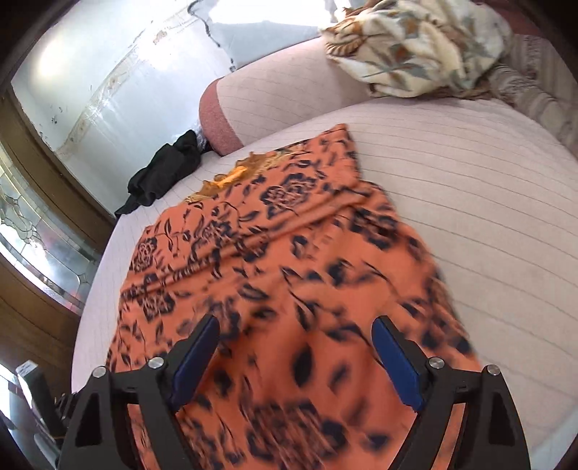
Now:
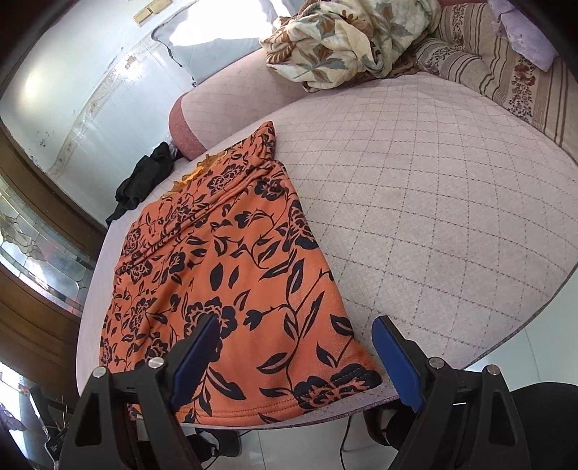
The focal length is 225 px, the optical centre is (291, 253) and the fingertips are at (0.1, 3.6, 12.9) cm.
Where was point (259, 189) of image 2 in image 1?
[353, 223]
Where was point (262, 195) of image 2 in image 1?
[364, 237]
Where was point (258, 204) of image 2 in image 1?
[363, 252]
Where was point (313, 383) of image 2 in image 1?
out of view
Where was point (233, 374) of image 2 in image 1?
out of view
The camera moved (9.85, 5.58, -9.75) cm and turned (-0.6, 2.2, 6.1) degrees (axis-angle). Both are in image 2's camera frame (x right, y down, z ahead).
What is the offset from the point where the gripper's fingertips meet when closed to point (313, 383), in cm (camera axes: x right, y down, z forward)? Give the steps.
Match in image 1: out of view, so can't triangulate
Depth by eye ≈ 14.2 cm
Right of the camera ≈ 1.6 cm
Down from the camera ≈ 9.3 cm
Offset = (right, down, depth) − fingertips = (1.6, 9.3, 14.2) − (0.1, 3.6, 12.9) = (1.5, 5.7, 1.3) cm
Between the fingers? no
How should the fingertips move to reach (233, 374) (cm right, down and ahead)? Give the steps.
Match in image 1: out of view, so can't triangulate
Depth by eye ≈ 17.0 cm
Right of the camera ≈ -5.0 cm
Down from the camera ≈ 10.4 cm
Offset = (right, down, depth) − fingertips = (-5.0, 10.4, 17.0) − (0.1, 3.6, 12.9) = (-5.1, 6.8, 4.1) cm
Between the fingers? no
